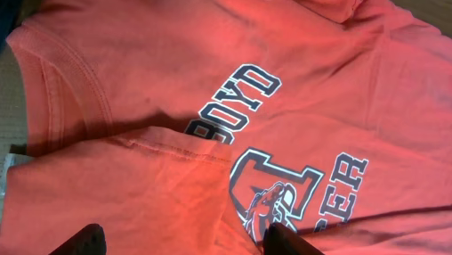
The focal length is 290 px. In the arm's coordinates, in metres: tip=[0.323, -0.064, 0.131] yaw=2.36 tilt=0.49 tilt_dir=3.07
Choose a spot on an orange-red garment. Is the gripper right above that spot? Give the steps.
Orange-red garment: at (275, 64)
Going straight down, the gripper lands at: (120, 160)
Error right in the picture ≈ 0.142 m
Error up in the picture ≈ 0.074 m
Picture right, in the arm's axes = (cos(yaw), sin(yaw)) = (cos(2.36), sin(2.36)) = (-0.710, 0.704)
Picture up, in the arm's axes = (-sin(yaw), cos(yaw)) = (-0.704, -0.710)
Move = error right × picture right + error up × picture up = 0.142 × (-0.710, 0.704) + 0.074 × (-0.704, -0.710) = (-0.153, 0.047) m
Goal = tip + move = (0.323, -0.064) + (-0.153, 0.047) = (0.170, -0.017) m
Distance to move = √((-0.153)² + 0.047²) = 0.160 m
Lined up (within 0.02 m)? 0.160 ≥ 0.02, so no
